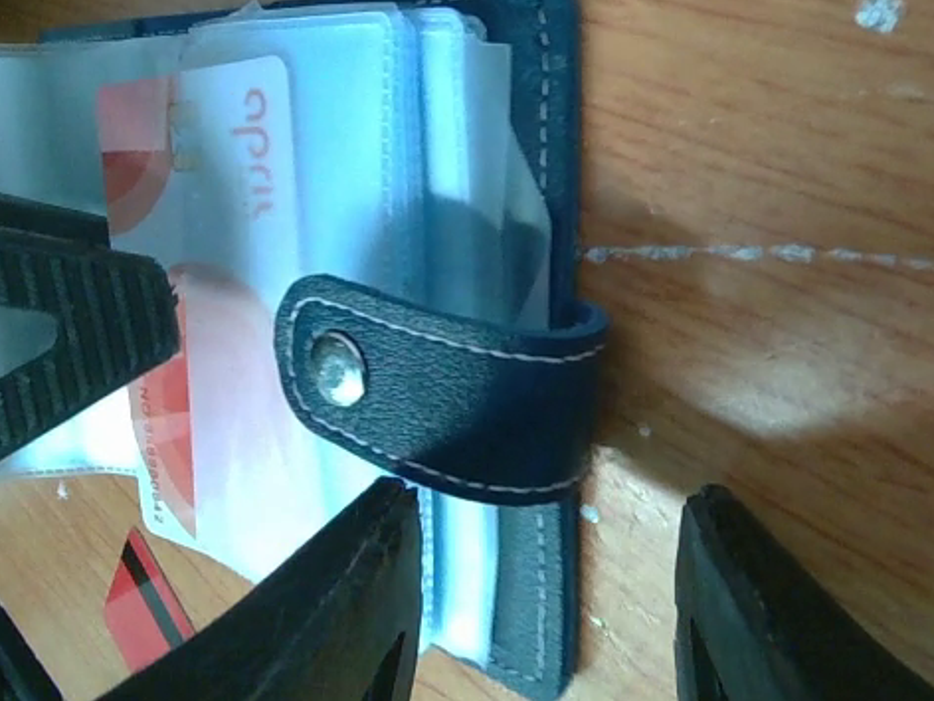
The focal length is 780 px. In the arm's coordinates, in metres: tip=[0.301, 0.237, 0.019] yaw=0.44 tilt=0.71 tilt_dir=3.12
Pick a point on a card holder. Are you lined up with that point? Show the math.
Card holder: at (525, 6)
Going straight down, the gripper lands at: (614, 478)
Error right in the image ≈ -0.010 m
Error up in the image ≈ 0.061 m
Image right, in the arm's axes = (cos(yaw), sin(yaw)) = (cos(0.44), sin(0.44)) = (0.905, 0.426)
Image up, in the arm's axes = (-sin(yaw), cos(yaw)) = (-0.426, 0.905)
Move = error right * image right + error up * image up = -0.010 * (0.905, 0.426) + 0.061 * (-0.426, 0.905) = (-0.035, 0.051) m
Target = tip + move = (0.301, 0.237) + (-0.035, 0.051) = (0.266, 0.288) m
Distance to move = sqrt((-0.035)^2 + 0.051^2) = 0.062 m
Lined up (within 0.02 m)? 0.062 >= 0.02, so no
